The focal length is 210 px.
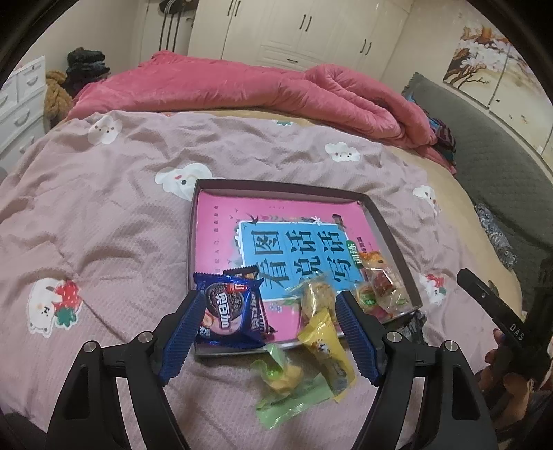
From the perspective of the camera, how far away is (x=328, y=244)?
0.304 m

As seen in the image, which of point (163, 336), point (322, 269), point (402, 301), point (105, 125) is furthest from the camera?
point (105, 125)

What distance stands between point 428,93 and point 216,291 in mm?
2161

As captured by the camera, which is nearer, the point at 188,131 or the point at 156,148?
the point at 156,148

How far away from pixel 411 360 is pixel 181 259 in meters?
0.233

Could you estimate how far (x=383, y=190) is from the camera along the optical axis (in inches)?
16.25

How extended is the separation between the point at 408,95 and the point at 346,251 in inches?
72.12

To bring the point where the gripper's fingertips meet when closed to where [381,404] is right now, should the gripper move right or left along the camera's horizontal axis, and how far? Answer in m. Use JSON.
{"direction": "right", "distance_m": 0.032}

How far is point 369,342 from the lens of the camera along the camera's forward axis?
0.235 feet

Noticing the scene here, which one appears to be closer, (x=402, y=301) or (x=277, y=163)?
(x=402, y=301)

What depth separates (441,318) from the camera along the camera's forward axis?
0.264 meters

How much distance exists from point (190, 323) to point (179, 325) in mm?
12

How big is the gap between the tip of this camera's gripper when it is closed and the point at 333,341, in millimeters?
86

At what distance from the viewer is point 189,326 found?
0.089 meters

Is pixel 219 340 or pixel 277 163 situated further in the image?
pixel 277 163

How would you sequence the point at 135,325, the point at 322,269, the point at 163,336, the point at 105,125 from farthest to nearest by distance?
the point at 105,125 > the point at 322,269 > the point at 135,325 > the point at 163,336

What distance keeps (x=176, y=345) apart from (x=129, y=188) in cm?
28.4

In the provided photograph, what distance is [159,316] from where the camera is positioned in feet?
0.601

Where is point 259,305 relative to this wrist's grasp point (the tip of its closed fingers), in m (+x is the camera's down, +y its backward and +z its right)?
(0.032, -0.070, -0.012)

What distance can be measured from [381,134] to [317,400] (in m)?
0.920

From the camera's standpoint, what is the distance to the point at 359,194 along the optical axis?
0.363 metres

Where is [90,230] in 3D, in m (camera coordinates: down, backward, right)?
(-0.008, -0.199, -0.233)

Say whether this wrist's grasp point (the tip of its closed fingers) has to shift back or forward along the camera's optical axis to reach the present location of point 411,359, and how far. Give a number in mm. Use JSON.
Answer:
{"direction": "back", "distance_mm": 74}

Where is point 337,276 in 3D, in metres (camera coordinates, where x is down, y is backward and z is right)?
(0.052, -0.274, 0.087)

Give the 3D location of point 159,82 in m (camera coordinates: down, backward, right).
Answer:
(-0.468, -0.451, -0.340)

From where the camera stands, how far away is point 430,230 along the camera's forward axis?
38.4 cm

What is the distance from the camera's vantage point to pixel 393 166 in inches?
21.18
